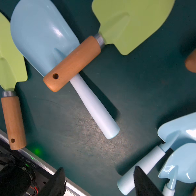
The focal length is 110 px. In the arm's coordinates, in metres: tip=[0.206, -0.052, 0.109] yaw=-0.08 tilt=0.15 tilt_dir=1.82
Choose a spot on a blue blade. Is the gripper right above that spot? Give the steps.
Blue blade: at (39, 33)
Where the gripper would land: (101, 124)
Gap right in the picture ≈ -0.082 m
Gap up in the picture ≈ 0.114 m
Picture right, in the arm's axes = (cos(yaw), sin(yaw)) = (cos(-0.08), sin(-0.08)) = (0.997, -0.080)
Picture up, in the arm's axes = (-sin(yaw), cos(yaw)) = (0.080, 0.997)
Move = gap right × picture right + gap up × picture up = -0.082 × (0.997, -0.080) + 0.114 × (0.080, 0.997) = (-0.073, 0.120) m
Target = tip + move = (0.206, -0.052) + (-0.073, 0.120) = (0.133, 0.068) m
Length of the move = √((-0.073)² + 0.120²) = 0.140 m
Lined up (within 0.02 m)? 0.140 ≥ 0.02, so no
